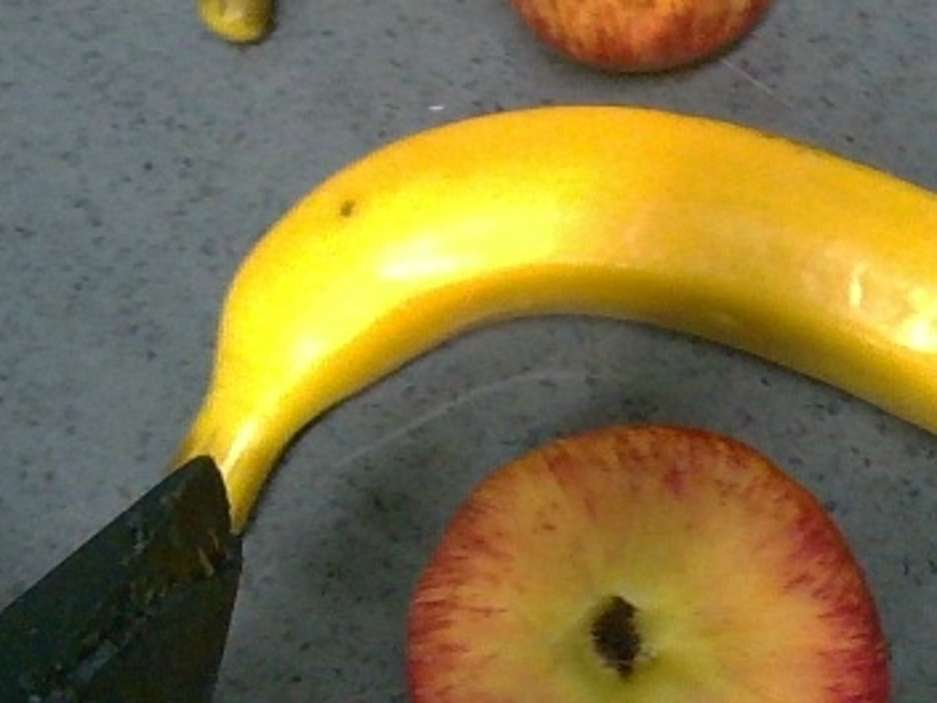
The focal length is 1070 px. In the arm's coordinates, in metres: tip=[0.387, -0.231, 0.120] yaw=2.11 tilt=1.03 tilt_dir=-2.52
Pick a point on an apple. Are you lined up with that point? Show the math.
Apple: pixel (648, 653)
Going straight down, the gripper lands at: (664, 573)
Gap right in the image ≈ -0.003 m
Gap up in the image ≈ -0.010 m
Image right, in the arm's axes = (cos(yaw), sin(yaw)) = (cos(2.11), sin(2.11)) = (-0.513, 0.858)
Image up, in the arm's axes = (-sin(yaw), cos(yaw)) = (-0.858, -0.513)
Move = gap right * image right + gap up * image up = -0.003 * (-0.513, 0.858) + (-0.010) * (-0.858, -0.513) = (0.010, 0.003) m
Goal = tip + move = (0.387, -0.231) + (0.010, 0.003) = (0.397, -0.228) m
Distance to move = sqrt(0.010^2 + 0.003^2) = 0.010 m
Lined up (within 0.02 m)? 0.010 < 0.02, so yes
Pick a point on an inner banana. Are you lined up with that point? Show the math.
Inner banana: pixel (789, 254)
Going straight down, the gripper lands at: (664, 573)
Gap right in the image ≈ 0.023 m
Gap up in the image ≈ 0.057 m
Image right, in the arm's axes = (cos(yaw), sin(yaw)) = (cos(2.11), sin(2.11)) = (-0.513, 0.858)
Image up, in the arm's axes = (-sin(yaw), cos(yaw)) = (-0.858, -0.513)
Move = gap right * image right + gap up * image up = 0.023 * (-0.513, 0.858) + 0.057 * (-0.858, -0.513) = (-0.061, -0.010) m
Goal = tip + move = (0.387, -0.231) + (-0.061, -0.010) = (0.326, -0.241) m
Distance to move = sqrt((-0.061)^2 + (-0.010)^2) = 0.062 m
Lined up (within 0.02 m)? 0.062 >= 0.02, so no
